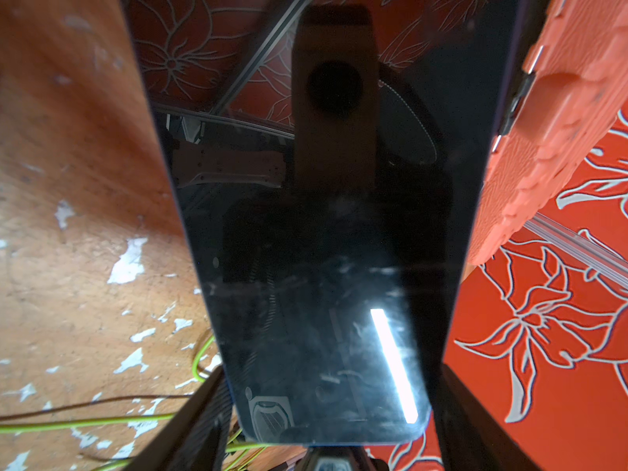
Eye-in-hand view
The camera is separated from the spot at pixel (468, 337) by 25.1 in.
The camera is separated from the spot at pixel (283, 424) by 3.7 in.
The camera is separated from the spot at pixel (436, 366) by 3.1 in.
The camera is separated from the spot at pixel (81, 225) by 3.2 in.
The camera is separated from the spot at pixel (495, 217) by 6.8 in.
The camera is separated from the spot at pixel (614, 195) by 17.9 in.
